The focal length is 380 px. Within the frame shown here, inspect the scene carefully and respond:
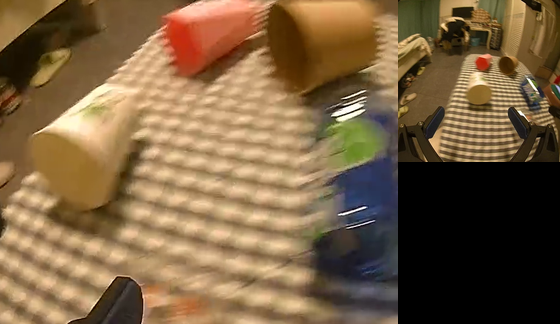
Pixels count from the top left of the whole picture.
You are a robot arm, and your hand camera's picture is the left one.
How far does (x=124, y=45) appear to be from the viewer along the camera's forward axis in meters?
1.547

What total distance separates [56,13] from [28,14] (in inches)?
19.35

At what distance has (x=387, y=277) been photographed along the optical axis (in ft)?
0.621

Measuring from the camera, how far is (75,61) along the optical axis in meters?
1.527

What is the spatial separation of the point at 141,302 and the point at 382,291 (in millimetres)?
150

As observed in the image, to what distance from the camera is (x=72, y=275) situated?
23.7 cm

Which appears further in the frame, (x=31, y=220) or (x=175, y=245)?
(x=31, y=220)

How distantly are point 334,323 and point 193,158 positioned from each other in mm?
163

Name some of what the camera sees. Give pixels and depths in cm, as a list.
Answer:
- white cup [85,150]: 23.7 cm

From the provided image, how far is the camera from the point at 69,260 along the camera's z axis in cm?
24.6

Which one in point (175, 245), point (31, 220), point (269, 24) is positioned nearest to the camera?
point (175, 245)

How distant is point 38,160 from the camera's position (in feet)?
0.848

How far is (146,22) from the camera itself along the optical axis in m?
1.678

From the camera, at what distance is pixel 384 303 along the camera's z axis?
0.603 ft

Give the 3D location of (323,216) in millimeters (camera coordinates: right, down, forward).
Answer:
(60, 27, 175)

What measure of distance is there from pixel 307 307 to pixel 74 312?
14.5cm

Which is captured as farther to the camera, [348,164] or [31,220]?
[31,220]

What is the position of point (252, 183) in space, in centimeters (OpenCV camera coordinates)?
(3.8, 1.5, 26.6)
